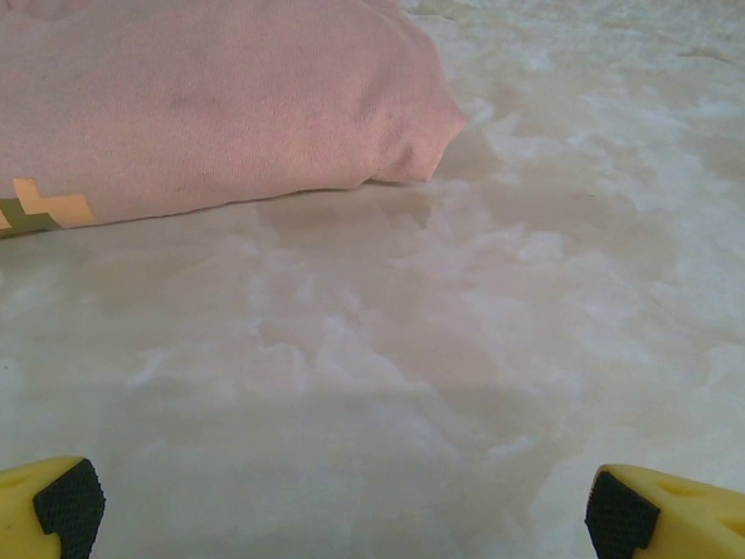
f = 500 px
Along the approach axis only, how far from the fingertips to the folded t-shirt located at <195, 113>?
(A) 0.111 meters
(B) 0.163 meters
A
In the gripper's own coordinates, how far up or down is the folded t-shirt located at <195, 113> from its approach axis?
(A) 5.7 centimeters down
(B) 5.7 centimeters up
B
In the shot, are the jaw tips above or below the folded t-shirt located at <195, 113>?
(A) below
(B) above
A
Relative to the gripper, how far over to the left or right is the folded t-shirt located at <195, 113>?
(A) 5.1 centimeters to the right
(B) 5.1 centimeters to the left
B
